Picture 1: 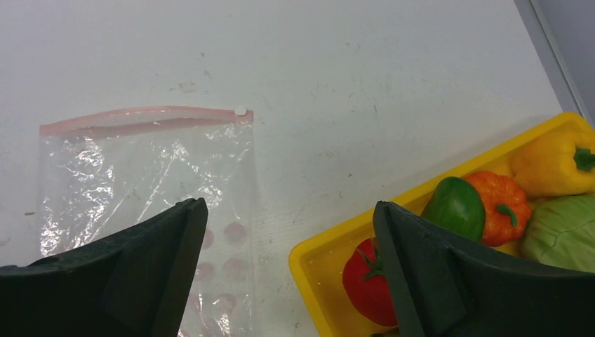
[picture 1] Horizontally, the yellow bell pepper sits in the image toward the right.
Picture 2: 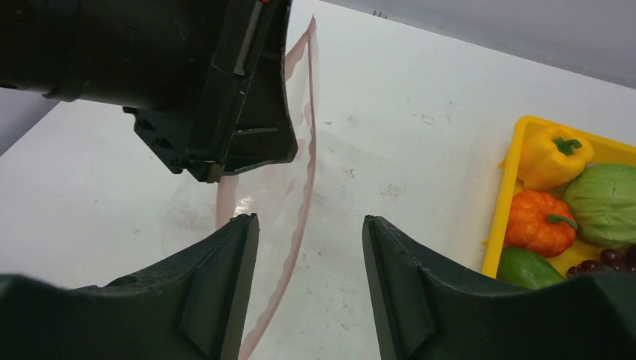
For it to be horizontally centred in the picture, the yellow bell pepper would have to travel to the left.
